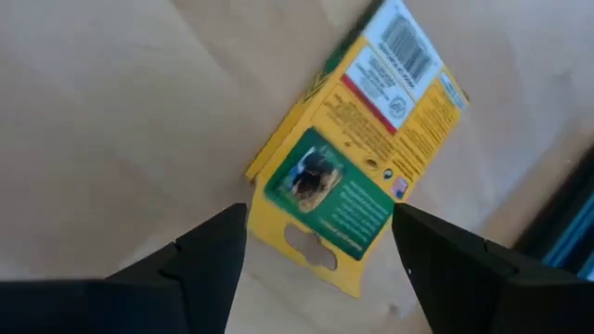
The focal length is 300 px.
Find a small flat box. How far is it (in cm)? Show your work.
Pixel: (357, 158)
Endpoints: (287, 257), (424, 33)
Size in the image = sqrt((424 - 287)^2 + (257 - 33)^2) = 263 px
Physical size ≈ 11.4 cm
Depth = focal length * physical size / size in the image = 300 * 11.4 / 263 = 13.0 cm
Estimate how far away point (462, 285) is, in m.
0.07
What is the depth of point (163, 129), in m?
0.10
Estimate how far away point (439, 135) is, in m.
0.15
